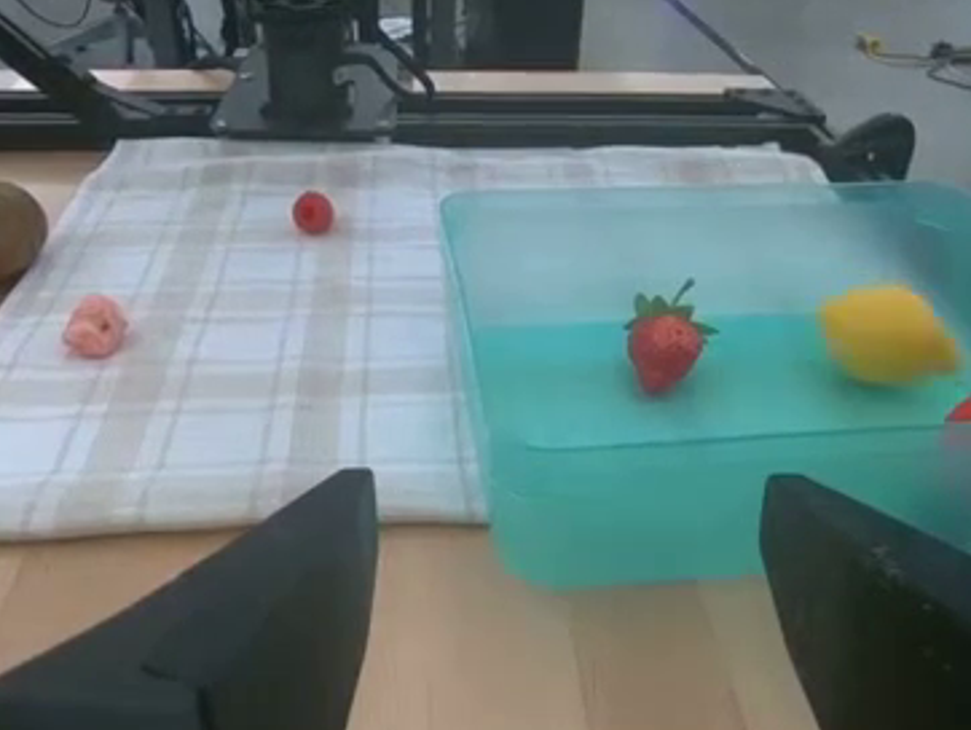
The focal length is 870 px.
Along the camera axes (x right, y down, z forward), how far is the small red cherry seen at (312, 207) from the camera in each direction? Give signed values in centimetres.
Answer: -9.5, -10.2, 49.7
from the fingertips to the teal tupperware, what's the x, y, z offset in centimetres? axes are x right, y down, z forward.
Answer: 3.2, 0.6, 14.9
